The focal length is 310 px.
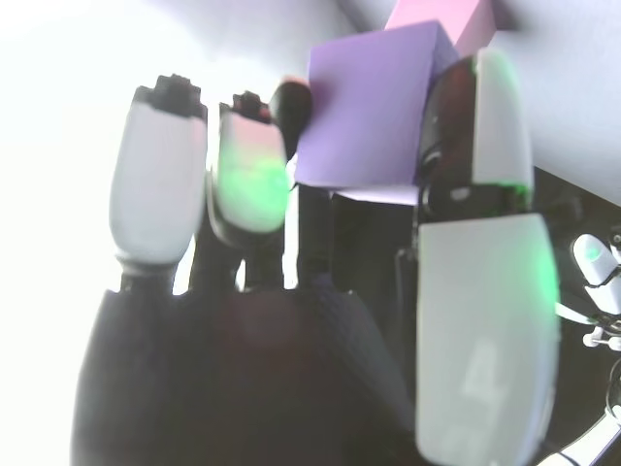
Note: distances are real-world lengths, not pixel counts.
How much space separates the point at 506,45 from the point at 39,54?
0.366 meters

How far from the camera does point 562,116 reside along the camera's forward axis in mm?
325

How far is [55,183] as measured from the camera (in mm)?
272

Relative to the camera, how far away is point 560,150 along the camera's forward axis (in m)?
0.446

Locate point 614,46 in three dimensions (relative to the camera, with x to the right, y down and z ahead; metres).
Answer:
(0.192, -0.130, 0.180)

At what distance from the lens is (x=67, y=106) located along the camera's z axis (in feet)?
0.803

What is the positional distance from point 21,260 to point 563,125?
1.984ft

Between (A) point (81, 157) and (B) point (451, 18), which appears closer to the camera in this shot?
(B) point (451, 18)

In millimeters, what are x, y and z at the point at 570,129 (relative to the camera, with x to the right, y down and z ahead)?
(307, -144, 350)

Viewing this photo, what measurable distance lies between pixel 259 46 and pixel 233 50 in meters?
0.032

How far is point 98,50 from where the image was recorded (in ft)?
0.777

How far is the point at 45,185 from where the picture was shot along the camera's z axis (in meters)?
0.267

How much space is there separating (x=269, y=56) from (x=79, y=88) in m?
0.191

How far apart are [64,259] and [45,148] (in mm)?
117

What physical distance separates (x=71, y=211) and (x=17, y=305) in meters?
0.118

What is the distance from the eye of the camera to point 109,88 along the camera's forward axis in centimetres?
25.8

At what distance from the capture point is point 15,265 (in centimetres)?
28.3

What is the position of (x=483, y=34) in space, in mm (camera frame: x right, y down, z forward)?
(130, -163, 223)

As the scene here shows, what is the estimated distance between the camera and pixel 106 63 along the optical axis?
246mm

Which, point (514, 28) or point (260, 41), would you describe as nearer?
point (514, 28)
